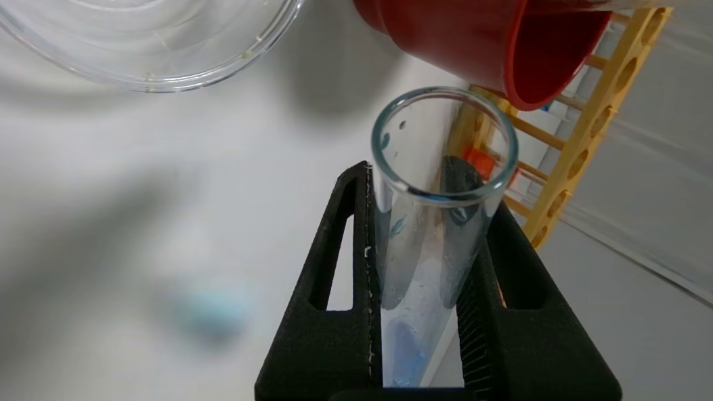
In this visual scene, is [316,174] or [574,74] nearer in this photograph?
[574,74]

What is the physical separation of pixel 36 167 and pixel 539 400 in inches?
6.41

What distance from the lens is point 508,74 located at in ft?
0.485

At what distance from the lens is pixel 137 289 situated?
0.203 m

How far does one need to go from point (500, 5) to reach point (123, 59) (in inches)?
4.91

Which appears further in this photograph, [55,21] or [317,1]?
[317,1]

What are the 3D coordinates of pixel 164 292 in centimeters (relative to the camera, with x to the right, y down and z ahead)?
(-9.2, 4.4, 21.6)

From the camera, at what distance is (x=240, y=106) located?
0.624 ft

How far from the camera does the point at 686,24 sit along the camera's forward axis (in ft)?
1.253

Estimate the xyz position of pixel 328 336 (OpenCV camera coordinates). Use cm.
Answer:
(-0.5, 2.6, 8.5)

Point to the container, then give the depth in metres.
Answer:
[140,19], 0.146 metres

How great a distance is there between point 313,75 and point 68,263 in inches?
5.04

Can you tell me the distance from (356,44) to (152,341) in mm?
181

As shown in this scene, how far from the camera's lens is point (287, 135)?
21.8 centimetres

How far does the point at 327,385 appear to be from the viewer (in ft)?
0.249

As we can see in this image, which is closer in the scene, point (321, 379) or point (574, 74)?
point (321, 379)

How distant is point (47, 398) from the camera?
200 mm

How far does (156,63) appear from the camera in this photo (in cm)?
15.7
